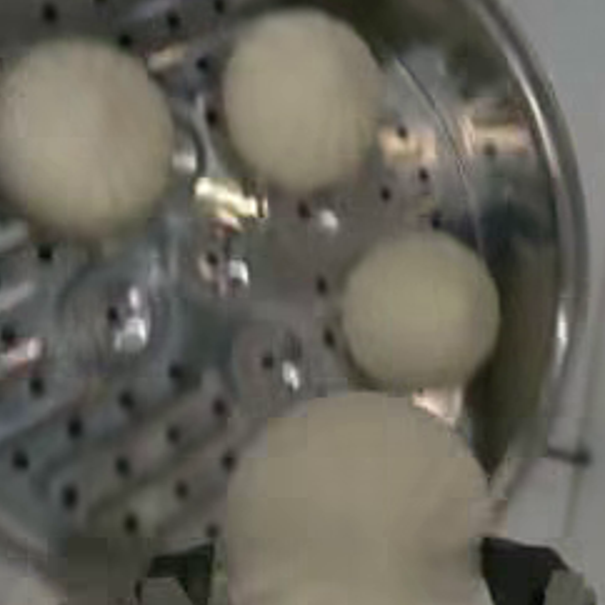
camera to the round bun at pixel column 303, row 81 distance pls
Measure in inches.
13.7 in

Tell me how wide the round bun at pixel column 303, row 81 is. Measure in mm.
68 mm

